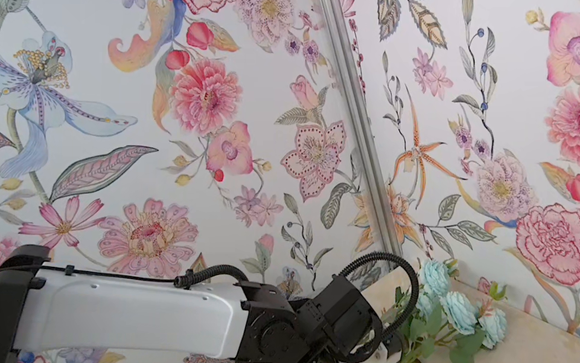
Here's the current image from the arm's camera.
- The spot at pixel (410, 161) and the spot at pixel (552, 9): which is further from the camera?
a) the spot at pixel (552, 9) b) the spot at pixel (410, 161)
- b
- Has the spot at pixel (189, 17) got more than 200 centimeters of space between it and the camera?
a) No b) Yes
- a
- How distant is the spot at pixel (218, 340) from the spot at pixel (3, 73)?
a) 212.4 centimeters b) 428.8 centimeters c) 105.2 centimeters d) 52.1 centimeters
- d
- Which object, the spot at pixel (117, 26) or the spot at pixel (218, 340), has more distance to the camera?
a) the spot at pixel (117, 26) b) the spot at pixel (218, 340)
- a
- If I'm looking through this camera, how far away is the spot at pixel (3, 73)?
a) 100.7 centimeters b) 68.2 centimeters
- b
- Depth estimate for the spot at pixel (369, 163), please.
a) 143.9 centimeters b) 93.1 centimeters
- b
